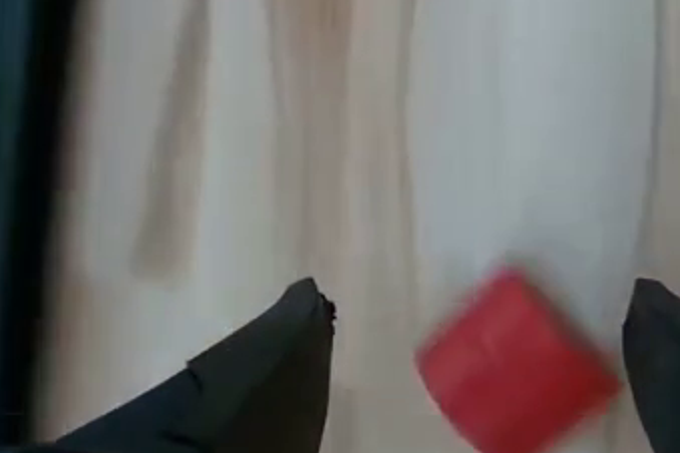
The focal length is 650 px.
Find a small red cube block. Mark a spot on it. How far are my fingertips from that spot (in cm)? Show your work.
Where the fingertips would meet: at (475, 318), depth ≈ 11.0 cm
Small red cube block: at (514, 369), depth ≈ 11.8 cm
Forward = object depth - fingertip depth = 11.8 - 11.0 = 0.8 cm
Right of the fingertips ≈ 0.8 cm
Down from the fingertips ≈ 1.1 cm
Straight-line distance = √(forward² + right² + down²) = √(0.8² + 0.8² + 1.1²) = 1.6 cm
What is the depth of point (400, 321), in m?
0.144
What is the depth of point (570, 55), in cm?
14.4
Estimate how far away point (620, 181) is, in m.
0.138
